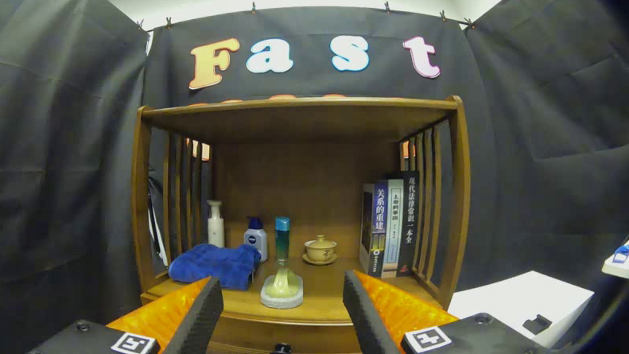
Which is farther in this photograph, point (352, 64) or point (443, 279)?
point (352, 64)

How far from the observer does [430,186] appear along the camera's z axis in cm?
51.4

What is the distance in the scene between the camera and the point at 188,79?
124.9 centimetres

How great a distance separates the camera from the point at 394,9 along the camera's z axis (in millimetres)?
1379

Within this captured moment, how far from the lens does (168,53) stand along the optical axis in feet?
4.17

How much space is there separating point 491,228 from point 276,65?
59.65 inches

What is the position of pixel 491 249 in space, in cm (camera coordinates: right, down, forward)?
(98.4, 44.7, 112.5)

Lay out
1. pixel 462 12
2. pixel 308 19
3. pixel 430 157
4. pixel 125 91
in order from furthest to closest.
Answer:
pixel 462 12
pixel 308 19
pixel 125 91
pixel 430 157

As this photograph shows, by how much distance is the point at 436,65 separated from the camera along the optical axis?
4.062 feet

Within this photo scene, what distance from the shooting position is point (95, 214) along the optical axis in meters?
0.82

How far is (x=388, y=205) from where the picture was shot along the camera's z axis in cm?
55.7

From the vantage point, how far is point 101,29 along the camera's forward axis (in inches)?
30.88

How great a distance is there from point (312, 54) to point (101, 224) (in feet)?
4.68

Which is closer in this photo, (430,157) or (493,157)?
(430,157)

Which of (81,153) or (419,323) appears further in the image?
(81,153)

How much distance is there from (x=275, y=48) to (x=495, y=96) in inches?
52.70

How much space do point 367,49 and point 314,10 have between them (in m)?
0.47

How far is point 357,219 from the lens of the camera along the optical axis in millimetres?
737

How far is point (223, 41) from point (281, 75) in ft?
1.57

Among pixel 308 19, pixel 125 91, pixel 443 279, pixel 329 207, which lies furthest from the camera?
pixel 308 19

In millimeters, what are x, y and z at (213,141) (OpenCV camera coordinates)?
(-286, -115, 698)

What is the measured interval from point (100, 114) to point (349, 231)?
4.054 feet

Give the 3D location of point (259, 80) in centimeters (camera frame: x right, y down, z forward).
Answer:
(-27.0, -56.6, 122.8)
